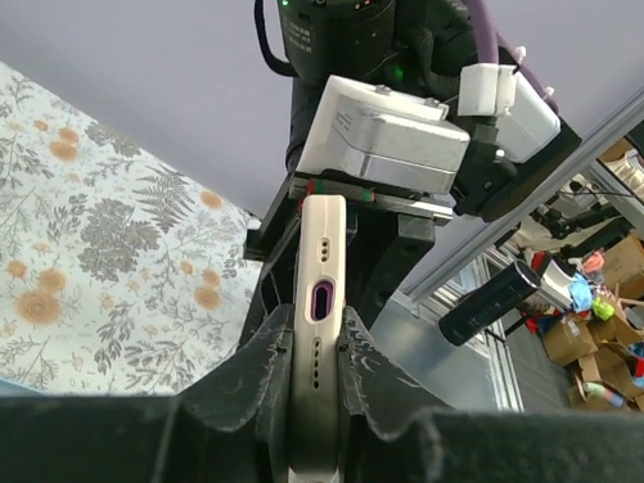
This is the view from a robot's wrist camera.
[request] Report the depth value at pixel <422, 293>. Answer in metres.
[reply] The camera is 1.027 m from pixel <422, 293>.
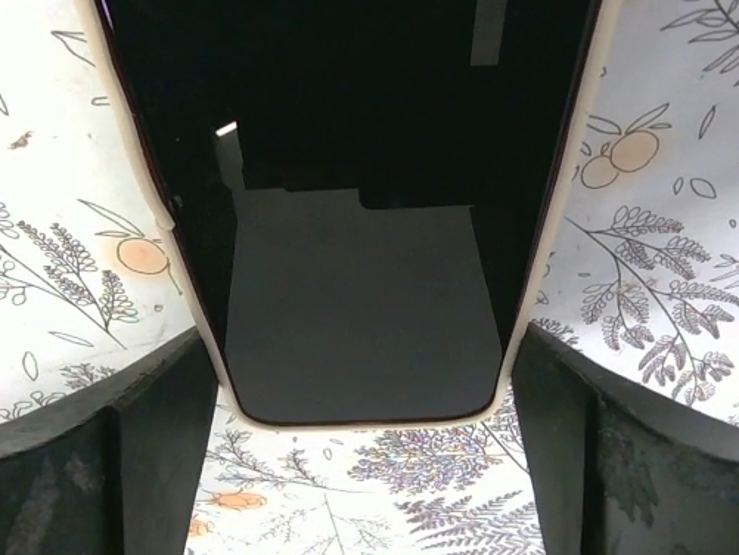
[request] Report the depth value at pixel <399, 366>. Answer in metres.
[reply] The camera is 0.152 m from pixel <399, 366>.
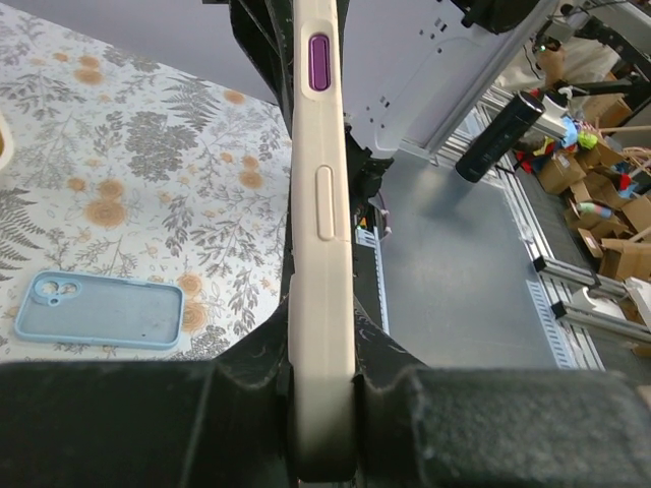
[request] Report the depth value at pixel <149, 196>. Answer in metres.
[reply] The camera is 0.535 m from pixel <149, 196>.
